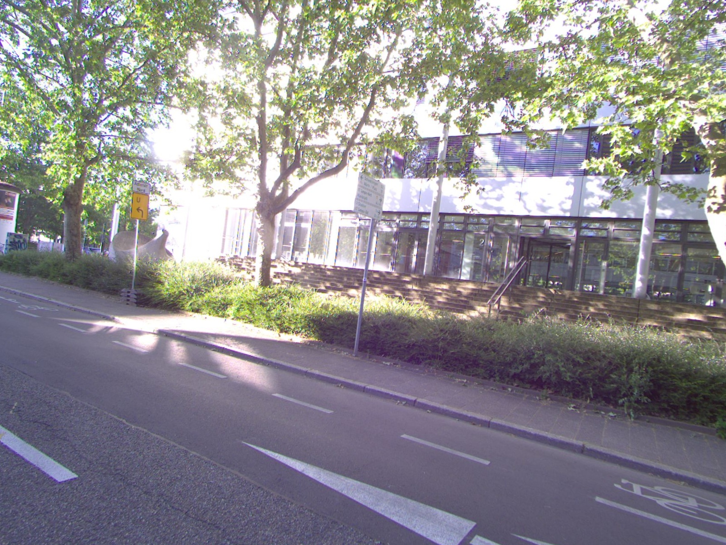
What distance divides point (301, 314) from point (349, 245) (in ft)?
53.6

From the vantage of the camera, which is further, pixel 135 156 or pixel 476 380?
pixel 135 156

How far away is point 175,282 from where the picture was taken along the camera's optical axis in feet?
41.4

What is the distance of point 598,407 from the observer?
7.02 m

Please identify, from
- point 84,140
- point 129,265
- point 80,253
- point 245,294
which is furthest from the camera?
point 80,253

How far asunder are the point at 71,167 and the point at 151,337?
1215 cm

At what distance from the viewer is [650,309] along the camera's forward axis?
13973 millimetres

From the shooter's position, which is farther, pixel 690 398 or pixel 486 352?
pixel 486 352

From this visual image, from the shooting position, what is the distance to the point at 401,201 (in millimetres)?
23698

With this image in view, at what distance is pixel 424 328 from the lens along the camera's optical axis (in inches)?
354

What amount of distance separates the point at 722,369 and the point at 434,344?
440 cm

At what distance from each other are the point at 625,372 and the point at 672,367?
2.02 ft

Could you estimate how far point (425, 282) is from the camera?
58.8 ft

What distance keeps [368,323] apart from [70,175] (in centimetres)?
1534

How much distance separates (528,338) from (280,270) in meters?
14.6

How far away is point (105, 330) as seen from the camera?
9.14 meters

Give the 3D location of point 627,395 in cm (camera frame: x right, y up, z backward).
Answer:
(414, -186, -701)

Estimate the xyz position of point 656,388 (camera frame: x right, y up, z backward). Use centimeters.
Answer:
(450, -171, -687)

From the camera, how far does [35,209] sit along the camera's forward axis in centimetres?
4428

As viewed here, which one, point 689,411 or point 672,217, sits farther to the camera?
point 672,217

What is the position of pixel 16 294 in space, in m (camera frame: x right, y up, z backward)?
(-10.42, -0.65, -13.33)

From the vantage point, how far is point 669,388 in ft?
22.0

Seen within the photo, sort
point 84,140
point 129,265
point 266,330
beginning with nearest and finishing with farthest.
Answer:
1. point 266,330
2. point 129,265
3. point 84,140
